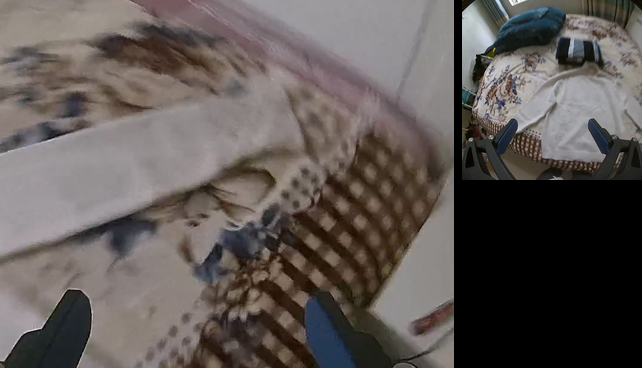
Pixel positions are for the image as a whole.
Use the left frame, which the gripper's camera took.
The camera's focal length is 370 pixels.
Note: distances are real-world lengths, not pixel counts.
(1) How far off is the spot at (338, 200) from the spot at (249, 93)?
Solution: 20.8 cm
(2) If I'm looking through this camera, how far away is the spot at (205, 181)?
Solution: 48.8 cm
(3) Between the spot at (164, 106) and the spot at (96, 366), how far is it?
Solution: 38.0 cm
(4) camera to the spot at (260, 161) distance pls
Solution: 50.3 cm
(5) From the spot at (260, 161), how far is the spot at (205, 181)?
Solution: 8.1 cm
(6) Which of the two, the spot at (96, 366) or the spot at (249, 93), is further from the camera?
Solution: The spot at (249, 93)
